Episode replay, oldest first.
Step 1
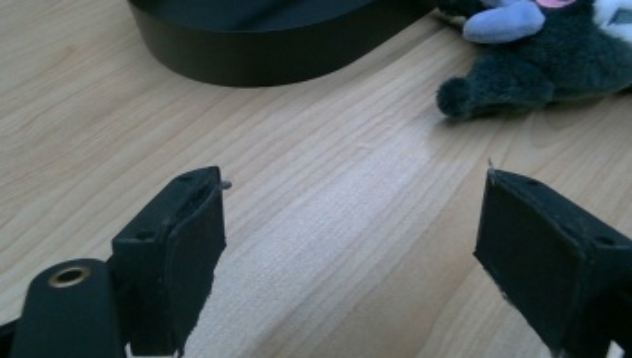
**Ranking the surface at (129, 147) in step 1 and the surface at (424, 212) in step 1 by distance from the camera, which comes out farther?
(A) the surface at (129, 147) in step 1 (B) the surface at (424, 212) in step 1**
A

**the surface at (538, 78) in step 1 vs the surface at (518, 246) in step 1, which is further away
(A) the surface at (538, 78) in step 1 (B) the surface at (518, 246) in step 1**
A

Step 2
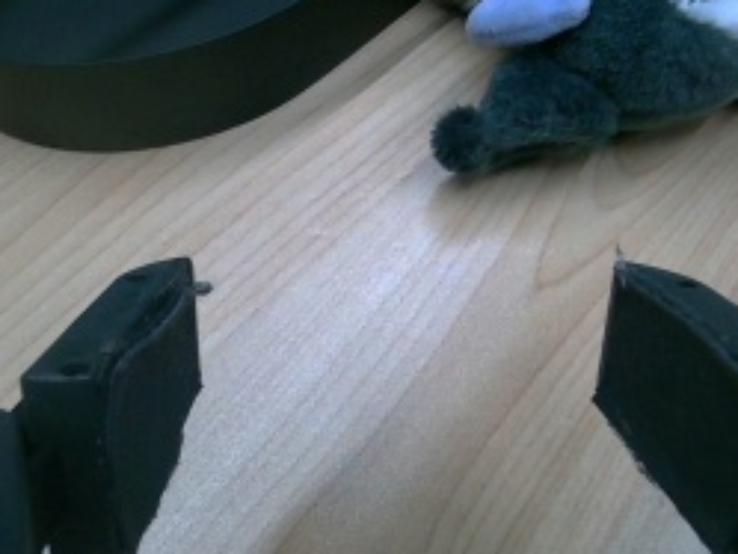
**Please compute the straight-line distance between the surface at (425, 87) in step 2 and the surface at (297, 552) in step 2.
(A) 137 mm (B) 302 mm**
A

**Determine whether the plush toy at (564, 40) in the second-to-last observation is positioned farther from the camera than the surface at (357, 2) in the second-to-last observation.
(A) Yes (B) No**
B

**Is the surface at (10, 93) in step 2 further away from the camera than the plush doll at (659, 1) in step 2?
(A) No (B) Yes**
B

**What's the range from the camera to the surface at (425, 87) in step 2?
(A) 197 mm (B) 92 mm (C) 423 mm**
A

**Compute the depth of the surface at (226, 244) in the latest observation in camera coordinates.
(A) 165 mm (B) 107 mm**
A

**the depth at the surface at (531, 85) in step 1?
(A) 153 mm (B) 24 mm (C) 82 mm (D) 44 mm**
A

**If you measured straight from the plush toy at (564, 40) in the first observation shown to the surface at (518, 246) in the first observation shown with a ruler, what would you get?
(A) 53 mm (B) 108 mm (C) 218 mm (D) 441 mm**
B

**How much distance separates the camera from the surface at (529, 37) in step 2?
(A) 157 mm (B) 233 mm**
A

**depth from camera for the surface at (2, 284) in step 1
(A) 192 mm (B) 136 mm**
B

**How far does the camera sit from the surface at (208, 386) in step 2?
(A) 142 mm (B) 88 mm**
A

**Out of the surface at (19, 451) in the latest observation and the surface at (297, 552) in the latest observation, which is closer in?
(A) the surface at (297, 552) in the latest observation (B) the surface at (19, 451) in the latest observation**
B

